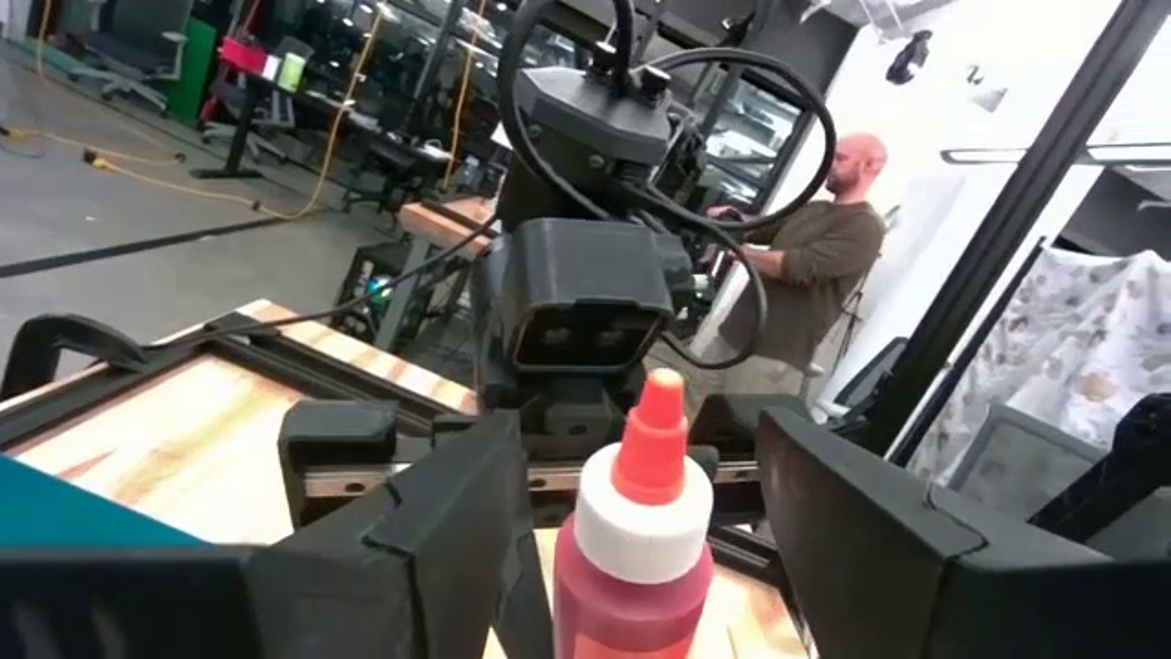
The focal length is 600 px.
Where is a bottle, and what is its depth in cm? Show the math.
Position in the image: (633, 531)
Endpoints: (573, 513), (710, 513)
Size in pixels = 710 - 573 = 137 px
Real size ≈ 2.6 cm
Distance from the camera = focal length * real size / size in pixels = 600 * 2.6 / 137 = 11.4 cm
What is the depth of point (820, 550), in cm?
8.2
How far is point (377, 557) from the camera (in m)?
0.06
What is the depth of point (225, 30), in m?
4.12
